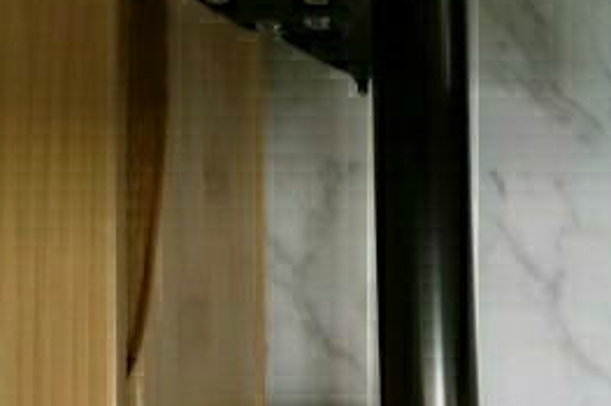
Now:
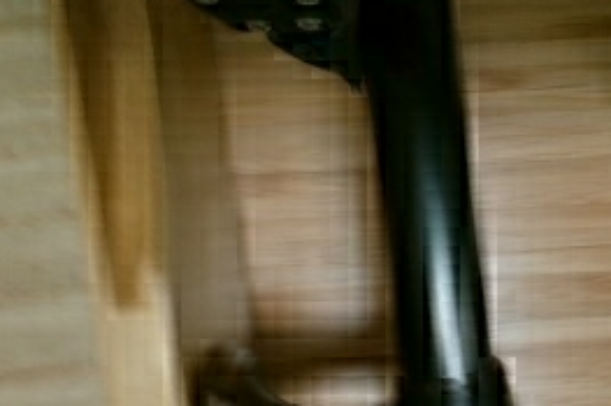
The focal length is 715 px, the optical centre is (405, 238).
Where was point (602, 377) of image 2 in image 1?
out of view
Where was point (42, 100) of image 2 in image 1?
out of view
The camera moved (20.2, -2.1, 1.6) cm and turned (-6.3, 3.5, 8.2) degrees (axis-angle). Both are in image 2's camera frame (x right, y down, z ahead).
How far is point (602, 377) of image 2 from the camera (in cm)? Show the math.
Match in image 1: out of view, so can't triangulate
Estimated depth ≈ 23.2 cm
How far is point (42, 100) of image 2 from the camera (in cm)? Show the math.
Match in image 1: out of view, so can't triangulate
Estimated depth ≈ 22.8 cm
